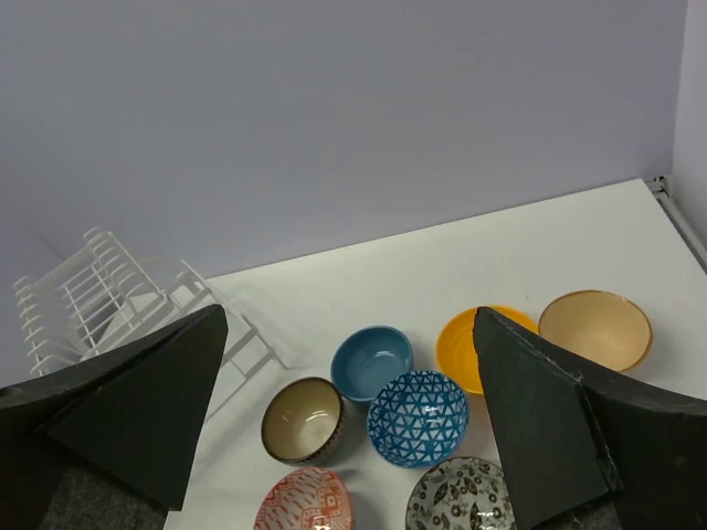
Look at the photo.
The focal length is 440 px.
Input: Looking at the gripper camera image, is the blue patterned bowl at x=418, y=414 wider than 26 centimetres?
Output: No
Input: How do I get the grey patterned bowl at x=462, y=494 to the location of the blue patterned bowl at x=418, y=414? Answer in camera directions: left/right, up/down, forward/back. (in cm)
Output: Left: 3.5 centimetres / up: 5.4 centimetres / forward: 8.6 centimetres
